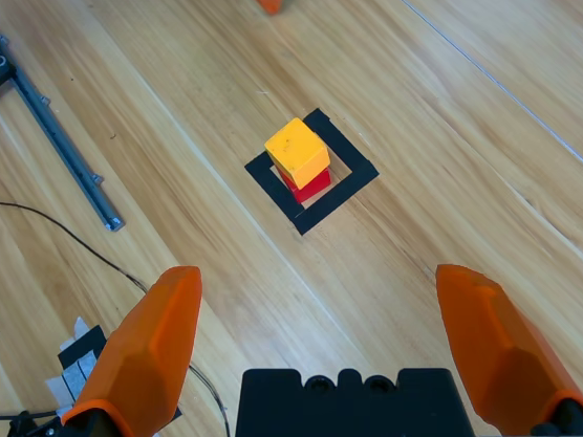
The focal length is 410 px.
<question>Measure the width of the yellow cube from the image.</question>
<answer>~44 millimetres.</answer>
